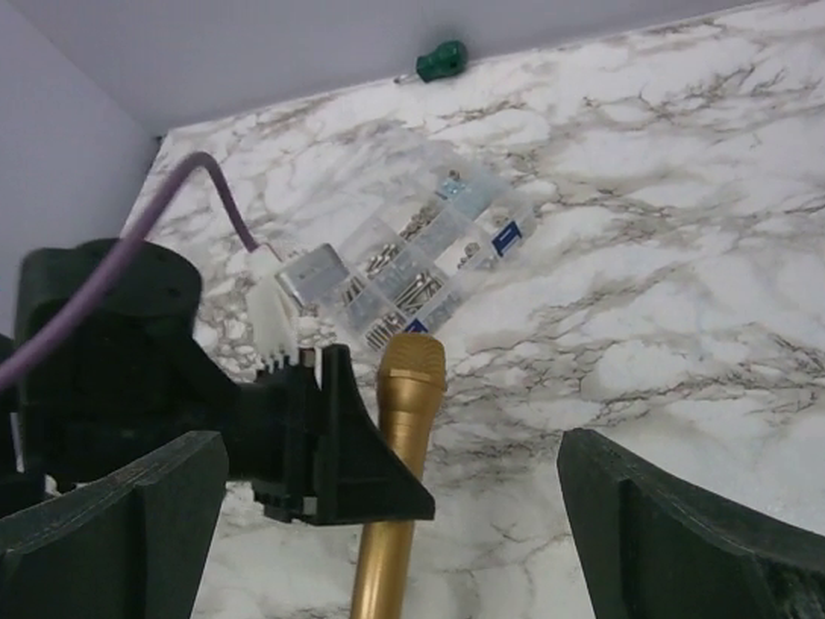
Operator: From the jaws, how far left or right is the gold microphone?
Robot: Right by 0.6 cm
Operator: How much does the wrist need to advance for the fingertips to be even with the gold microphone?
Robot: Approximately 16.9 cm
